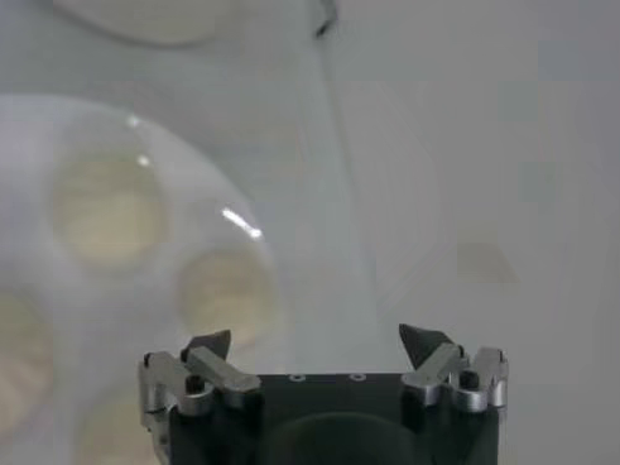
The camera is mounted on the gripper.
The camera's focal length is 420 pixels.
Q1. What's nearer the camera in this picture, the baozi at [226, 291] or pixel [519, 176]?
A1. The baozi at [226, 291].

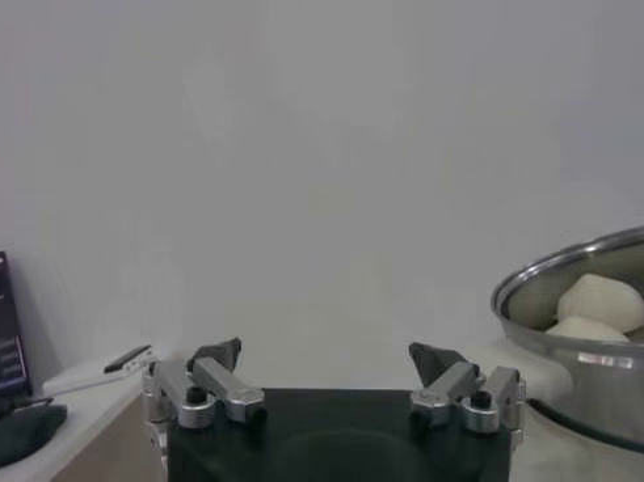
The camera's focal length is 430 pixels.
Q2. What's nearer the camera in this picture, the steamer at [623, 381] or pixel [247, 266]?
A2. The steamer at [623, 381].

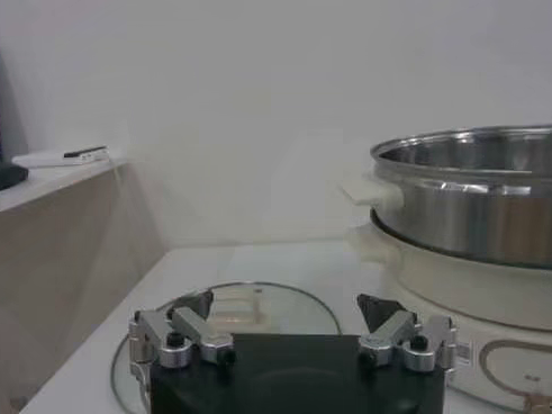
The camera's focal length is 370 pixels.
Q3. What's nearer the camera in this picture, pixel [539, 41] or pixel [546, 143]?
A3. Pixel [546, 143].

